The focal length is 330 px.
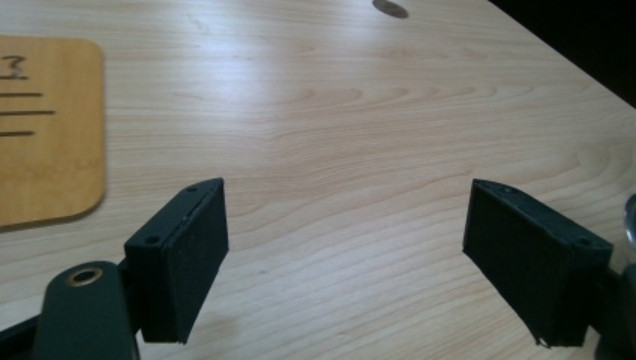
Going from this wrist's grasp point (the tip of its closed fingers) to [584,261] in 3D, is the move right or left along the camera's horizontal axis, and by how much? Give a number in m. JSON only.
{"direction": "right", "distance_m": 0.042}

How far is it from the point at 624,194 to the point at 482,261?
0.28 metres

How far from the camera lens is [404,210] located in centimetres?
19.8

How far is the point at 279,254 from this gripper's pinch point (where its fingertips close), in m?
0.06

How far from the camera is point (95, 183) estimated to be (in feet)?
0.50

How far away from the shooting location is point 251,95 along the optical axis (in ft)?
0.75

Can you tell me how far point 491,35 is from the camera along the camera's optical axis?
17.11 inches

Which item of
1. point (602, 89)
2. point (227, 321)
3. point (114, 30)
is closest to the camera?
point (227, 321)

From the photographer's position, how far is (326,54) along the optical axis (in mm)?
291

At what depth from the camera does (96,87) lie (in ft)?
0.63

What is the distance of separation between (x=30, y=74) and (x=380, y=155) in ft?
0.70

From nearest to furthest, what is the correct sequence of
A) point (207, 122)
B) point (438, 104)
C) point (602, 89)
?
point (207, 122) < point (438, 104) < point (602, 89)

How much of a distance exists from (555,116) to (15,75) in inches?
17.36

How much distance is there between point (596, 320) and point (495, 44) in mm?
444

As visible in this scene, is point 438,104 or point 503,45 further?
point 503,45

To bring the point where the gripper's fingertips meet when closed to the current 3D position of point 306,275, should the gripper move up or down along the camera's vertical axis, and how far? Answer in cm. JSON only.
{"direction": "down", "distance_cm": 3.8}

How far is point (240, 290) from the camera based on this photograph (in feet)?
0.47

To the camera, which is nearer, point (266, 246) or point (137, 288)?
point (137, 288)

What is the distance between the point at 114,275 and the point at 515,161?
0.933 feet

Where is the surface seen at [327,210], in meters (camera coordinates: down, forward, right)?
(0.017, 0.183, 0.005)

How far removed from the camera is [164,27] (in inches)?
10.00

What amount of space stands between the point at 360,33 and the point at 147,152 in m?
0.25

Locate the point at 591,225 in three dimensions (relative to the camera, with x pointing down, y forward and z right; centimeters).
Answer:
(3.3, 23.6, 20.0)

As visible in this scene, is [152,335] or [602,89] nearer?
[152,335]

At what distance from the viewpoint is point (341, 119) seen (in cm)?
23.8

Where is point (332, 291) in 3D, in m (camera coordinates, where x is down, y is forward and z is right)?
(0.053, 0.154, 0.007)

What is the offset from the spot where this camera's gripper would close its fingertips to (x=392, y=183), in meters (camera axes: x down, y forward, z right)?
(-0.005, 0.096, 0.038)
